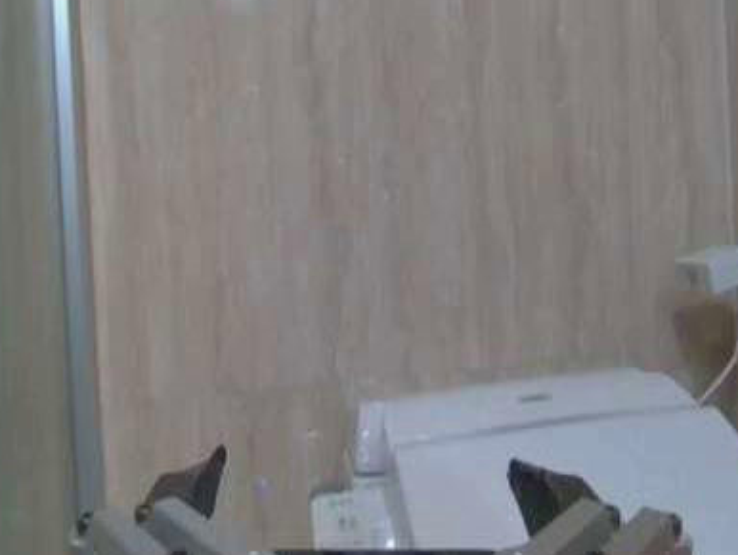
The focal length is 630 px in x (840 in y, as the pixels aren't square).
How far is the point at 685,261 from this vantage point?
1.001 metres

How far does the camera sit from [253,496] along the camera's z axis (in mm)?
958

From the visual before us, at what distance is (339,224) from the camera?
1001 mm

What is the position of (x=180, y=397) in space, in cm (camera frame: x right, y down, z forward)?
(-29.6, 14.0, 95.6)

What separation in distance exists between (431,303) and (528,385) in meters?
0.238

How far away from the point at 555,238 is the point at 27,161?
31.97 inches

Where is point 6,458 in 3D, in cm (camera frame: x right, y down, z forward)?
(-45.1, 16.8, 74.8)

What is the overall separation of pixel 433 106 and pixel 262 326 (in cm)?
38.5

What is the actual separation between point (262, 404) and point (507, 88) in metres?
0.557

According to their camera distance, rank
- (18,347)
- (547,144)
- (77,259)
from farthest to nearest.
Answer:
(547,144)
(77,259)
(18,347)

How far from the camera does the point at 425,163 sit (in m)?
1.024

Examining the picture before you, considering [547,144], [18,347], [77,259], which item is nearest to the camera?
[18,347]

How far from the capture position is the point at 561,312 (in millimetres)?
1058

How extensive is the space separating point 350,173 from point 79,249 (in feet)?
1.387

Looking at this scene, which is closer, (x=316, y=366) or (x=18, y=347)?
(x=18, y=347)

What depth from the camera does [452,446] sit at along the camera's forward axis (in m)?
0.689

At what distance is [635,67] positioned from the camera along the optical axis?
108.0 centimetres

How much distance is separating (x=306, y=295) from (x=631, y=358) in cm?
56.0

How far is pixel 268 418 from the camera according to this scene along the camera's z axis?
971 millimetres

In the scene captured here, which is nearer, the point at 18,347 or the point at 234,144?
the point at 18,347

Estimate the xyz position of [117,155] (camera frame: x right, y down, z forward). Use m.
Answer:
(-0.394, -0.142, 0.952)

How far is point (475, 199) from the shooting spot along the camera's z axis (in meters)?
1.037

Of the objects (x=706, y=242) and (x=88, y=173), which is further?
(x=706, y=242)
